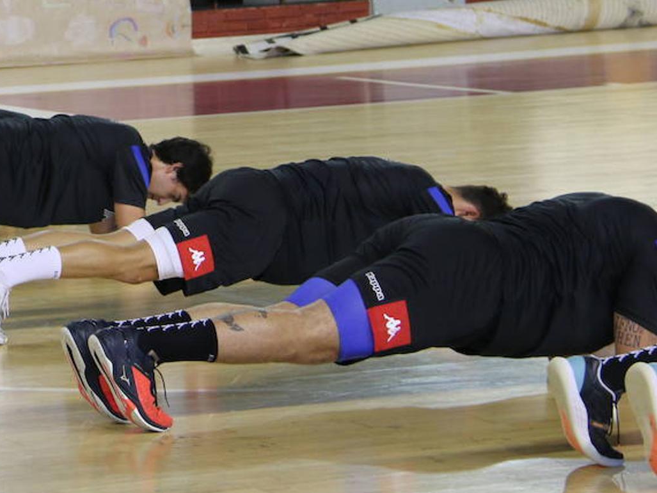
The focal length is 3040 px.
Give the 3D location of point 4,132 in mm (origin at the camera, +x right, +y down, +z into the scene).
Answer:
(-1206, -422, 11298)

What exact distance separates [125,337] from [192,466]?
459 mm

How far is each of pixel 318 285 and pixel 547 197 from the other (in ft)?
18.9

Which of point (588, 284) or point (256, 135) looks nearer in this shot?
point (588, 284)

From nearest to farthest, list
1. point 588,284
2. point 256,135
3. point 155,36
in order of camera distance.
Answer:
1. point 588,284
2. point 256,135
3. point 155,36

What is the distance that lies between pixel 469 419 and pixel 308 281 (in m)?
0.66

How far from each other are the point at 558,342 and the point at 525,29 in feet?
82.1

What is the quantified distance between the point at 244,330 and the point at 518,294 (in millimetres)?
698

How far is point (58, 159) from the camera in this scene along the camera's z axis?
11289 millimetres

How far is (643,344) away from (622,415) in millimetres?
347

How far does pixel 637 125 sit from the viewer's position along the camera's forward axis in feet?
61.0

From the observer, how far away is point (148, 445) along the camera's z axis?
713 cm

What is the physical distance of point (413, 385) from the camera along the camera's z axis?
325 inches

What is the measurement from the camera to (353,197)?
961 cm

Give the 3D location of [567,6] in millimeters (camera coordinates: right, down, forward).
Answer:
(2521, -2524, 31983)

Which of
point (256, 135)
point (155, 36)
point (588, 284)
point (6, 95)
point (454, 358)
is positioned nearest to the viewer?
point (588, 284)

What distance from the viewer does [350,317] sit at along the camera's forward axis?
7.22 meters

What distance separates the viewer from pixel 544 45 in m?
30.0

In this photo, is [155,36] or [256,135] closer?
[256,135]

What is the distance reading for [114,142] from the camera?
11.3 m

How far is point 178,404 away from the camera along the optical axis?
7.97 metres

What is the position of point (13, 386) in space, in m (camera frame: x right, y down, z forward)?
(-0.88, 0.39, 8.51)

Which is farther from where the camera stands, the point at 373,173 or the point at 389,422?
the point at 373,173
